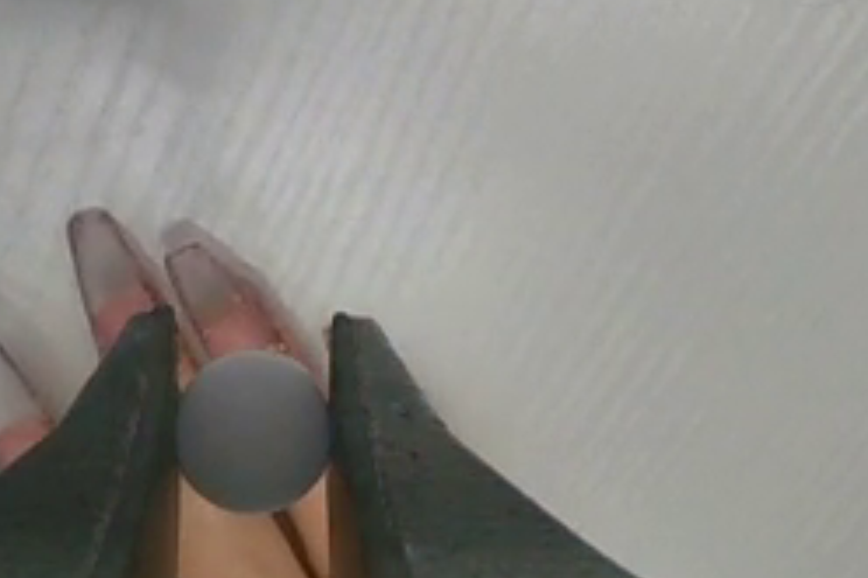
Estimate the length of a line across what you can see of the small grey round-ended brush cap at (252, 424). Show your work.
Actual span ~ 1.4 cm
Endpoints: (252, 352), (252, 513)
Apparent span = 513 - 352 = 161 px
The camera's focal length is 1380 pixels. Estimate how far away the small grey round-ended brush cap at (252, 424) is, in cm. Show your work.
Distance from the camera = focal length * actual span / apparent span = 1380 * 1.4 / 161 = 12.0 cm
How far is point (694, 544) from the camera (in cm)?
24.3
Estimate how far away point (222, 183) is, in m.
0.199
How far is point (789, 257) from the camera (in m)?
0.217
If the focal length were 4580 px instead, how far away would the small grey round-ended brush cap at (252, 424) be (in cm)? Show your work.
Distance from the camera = focal length * actual span / apparent span = 4580 * 1.4 / 161 = 39.8 cm
